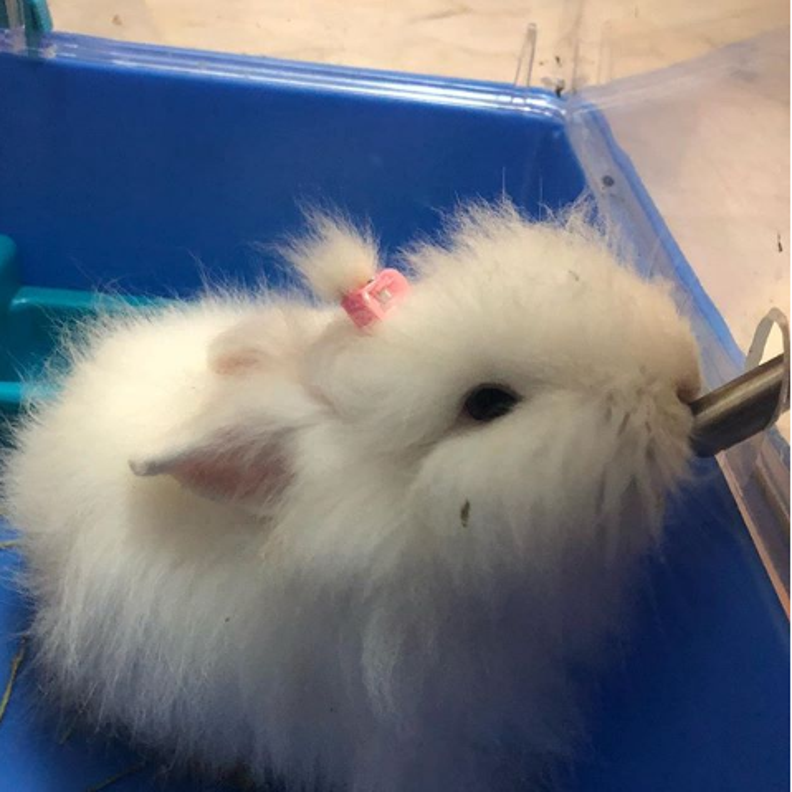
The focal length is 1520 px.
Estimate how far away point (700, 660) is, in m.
0.307
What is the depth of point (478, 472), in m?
0.272
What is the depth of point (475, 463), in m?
0.273
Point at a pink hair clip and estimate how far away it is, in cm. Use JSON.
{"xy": [376, 298], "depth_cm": 29.5}
